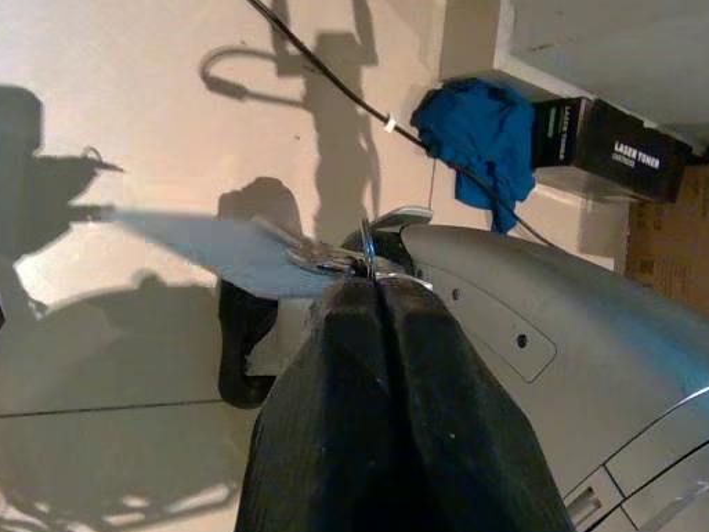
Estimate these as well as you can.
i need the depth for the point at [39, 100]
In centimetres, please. About 49.7 centimetres
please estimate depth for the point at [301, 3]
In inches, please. About 25.0 inches
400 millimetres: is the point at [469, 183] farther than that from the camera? Yes
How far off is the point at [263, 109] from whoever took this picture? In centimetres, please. About 62.6 centimetres
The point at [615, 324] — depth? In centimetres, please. About 20.6 centimetres
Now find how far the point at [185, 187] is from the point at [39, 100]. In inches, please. About 6.3 inches
